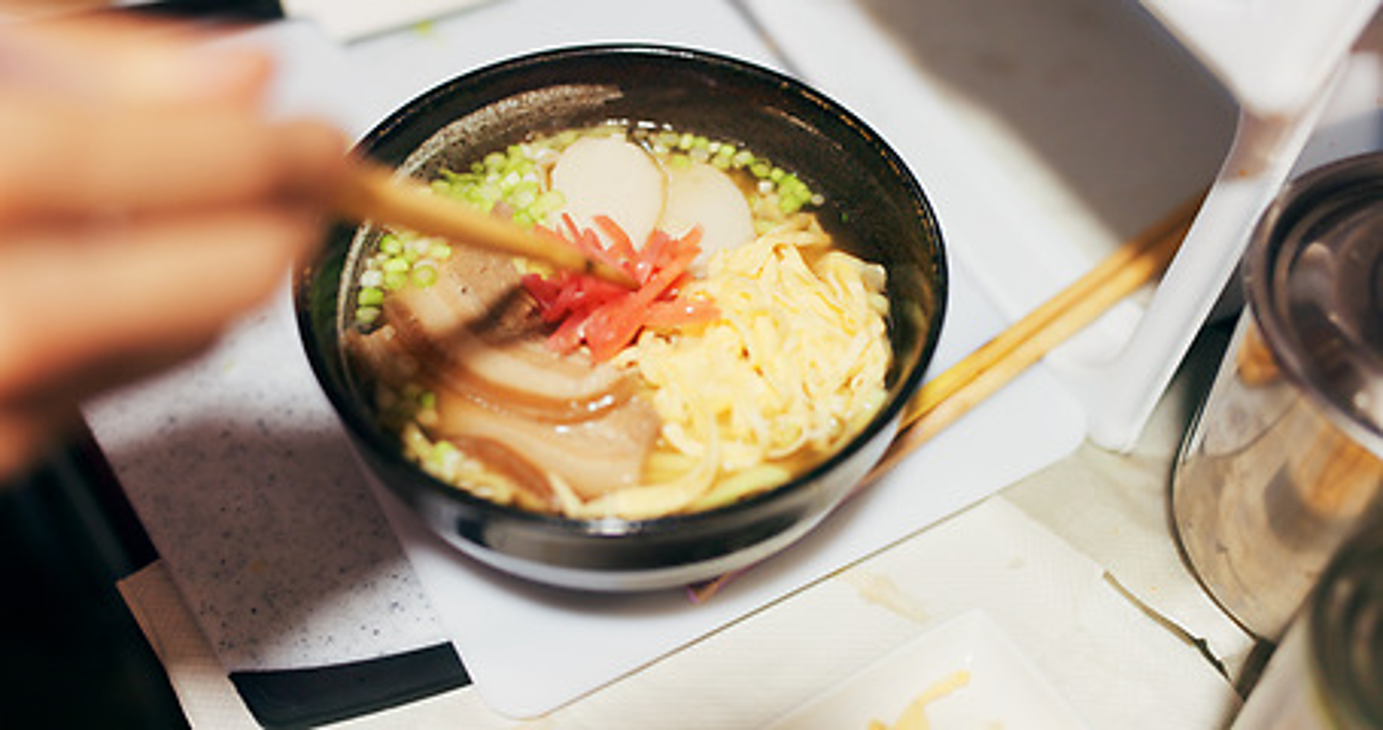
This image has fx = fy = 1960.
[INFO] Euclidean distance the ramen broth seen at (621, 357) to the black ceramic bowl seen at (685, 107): 9 cm
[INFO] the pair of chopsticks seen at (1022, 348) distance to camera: 54 cm
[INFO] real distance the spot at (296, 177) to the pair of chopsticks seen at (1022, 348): 23 cm
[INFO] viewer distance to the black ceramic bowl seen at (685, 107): 56 cm
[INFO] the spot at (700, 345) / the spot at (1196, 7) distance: 15 cm
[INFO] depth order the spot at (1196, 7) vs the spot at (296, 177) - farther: the spot at (1196, 7)
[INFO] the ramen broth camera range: 51 cm
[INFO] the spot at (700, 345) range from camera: 51 cm
